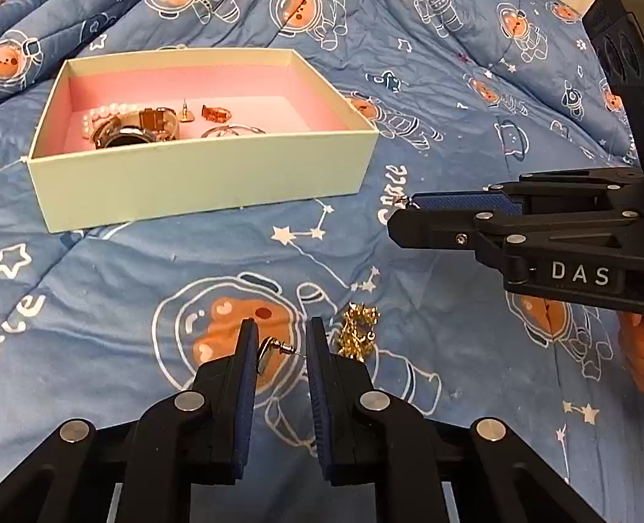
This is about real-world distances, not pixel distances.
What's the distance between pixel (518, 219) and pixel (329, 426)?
About 0.102 m.
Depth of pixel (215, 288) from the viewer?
About 0.172 m.
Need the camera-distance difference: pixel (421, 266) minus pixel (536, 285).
About 0.110 m.
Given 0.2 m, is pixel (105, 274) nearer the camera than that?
Yep.
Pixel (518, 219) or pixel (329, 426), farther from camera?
Pixel (518, 219).
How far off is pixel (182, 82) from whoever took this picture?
About 0.278 m.
